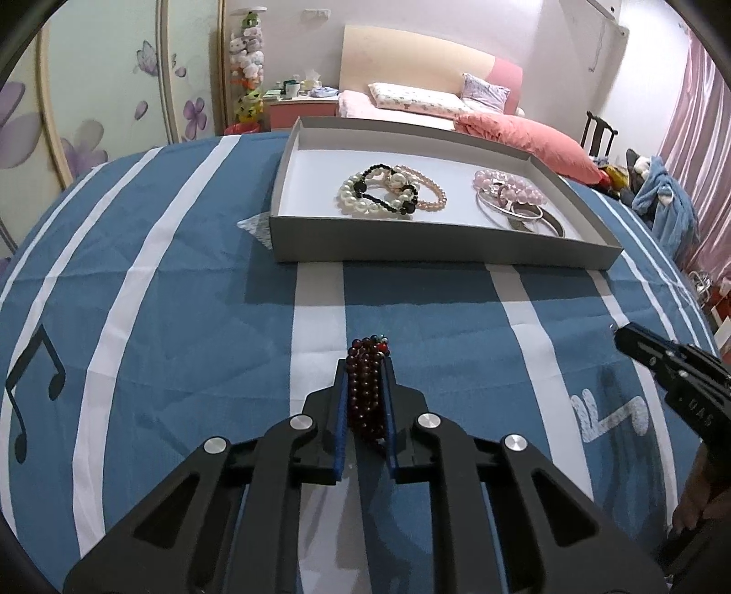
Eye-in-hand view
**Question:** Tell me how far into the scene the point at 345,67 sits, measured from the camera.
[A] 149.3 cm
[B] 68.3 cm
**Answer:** [A]

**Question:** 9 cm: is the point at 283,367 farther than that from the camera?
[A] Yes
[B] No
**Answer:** [A]

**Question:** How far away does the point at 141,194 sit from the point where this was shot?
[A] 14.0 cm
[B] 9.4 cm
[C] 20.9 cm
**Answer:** [C]

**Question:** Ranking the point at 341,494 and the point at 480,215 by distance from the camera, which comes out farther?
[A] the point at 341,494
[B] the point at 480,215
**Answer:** [B]

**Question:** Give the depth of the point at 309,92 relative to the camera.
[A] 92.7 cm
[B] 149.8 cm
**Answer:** [B]

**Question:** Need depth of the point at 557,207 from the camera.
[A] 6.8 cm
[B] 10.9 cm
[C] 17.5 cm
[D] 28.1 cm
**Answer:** [D]

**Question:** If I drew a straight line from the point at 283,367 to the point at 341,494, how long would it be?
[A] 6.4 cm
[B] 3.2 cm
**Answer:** [A]

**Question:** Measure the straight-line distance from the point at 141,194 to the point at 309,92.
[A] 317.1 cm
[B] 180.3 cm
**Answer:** [B]

